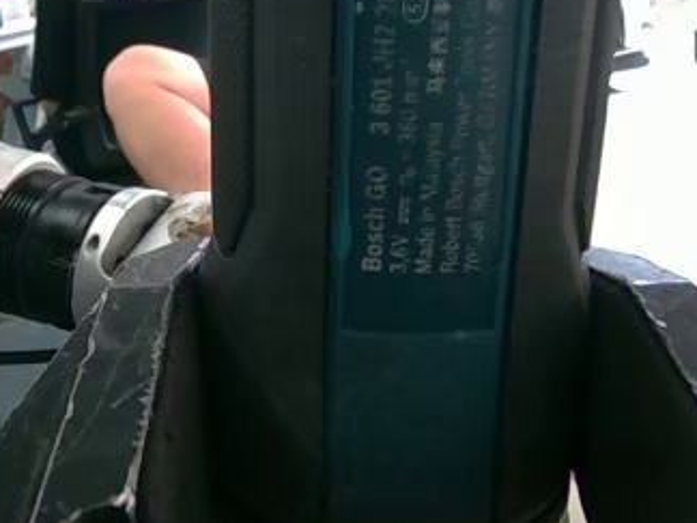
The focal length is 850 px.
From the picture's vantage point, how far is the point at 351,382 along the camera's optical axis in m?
0.073

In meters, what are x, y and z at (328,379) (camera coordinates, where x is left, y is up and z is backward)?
(0.002, -0.010, -0.073)

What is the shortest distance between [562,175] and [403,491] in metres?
0.031

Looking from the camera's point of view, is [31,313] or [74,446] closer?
[74,446]

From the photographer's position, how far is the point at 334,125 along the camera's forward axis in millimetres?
64

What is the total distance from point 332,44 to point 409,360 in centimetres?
2.7

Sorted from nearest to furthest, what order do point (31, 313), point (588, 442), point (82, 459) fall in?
point (82, 459), point (588, 442), point (31, 313)

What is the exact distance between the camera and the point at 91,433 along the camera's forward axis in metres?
0.062

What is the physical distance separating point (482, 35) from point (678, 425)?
3.3 cm

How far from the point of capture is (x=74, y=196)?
0.282 meters

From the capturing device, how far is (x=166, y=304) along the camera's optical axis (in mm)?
72

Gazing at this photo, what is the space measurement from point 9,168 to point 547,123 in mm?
258

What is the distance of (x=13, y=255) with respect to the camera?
27.5cm

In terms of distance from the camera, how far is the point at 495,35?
0.062 m

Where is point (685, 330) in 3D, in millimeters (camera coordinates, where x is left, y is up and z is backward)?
(-27, -5, -70)

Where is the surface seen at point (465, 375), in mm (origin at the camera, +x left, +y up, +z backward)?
(-10, -9, -73)

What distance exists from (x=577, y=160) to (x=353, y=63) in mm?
20

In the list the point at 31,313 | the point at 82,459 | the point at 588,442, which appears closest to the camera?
the point at 82,459

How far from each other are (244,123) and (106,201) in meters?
0.225

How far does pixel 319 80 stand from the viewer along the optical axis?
0.063m

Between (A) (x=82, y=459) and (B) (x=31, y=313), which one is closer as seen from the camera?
(A) (x=82, y=459)

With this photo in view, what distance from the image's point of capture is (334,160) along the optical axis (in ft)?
0.215
